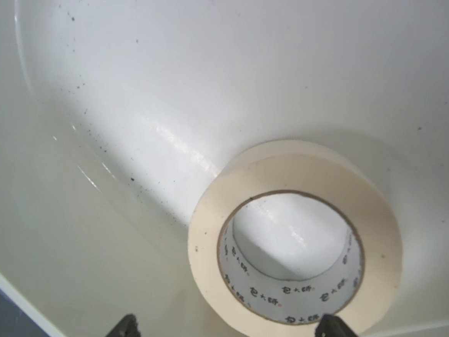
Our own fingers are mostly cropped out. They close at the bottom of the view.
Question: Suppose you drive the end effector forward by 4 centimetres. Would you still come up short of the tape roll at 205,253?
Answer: Yes

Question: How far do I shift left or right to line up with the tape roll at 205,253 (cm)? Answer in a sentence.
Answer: I need to move sideways to line up with the tape roll at 205,253, and the move is 1.6 centimetres to the left.

